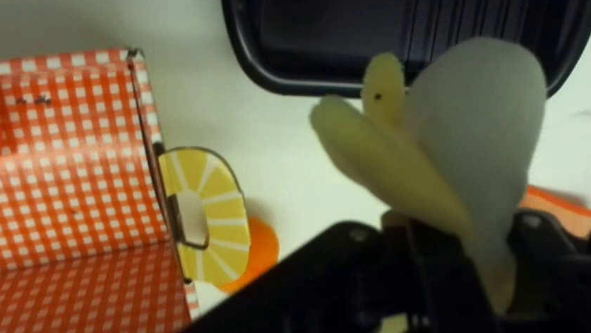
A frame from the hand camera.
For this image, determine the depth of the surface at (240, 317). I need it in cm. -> The z-distance from the camera to the surface at (240, 317) is 10 cm.
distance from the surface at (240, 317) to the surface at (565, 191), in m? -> Measured point to point, the surface at (240, 317) and the surface at (565, 191) are 0.41 m apart.
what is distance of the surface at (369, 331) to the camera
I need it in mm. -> The range from the camera to the surface at (369, 331) is 125 mm.
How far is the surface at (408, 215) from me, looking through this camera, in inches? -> From the viewpoint of this photo, the surface at (408, 215) is 5 in away.
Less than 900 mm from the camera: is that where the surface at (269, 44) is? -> yes
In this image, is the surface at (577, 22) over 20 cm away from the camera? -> yes
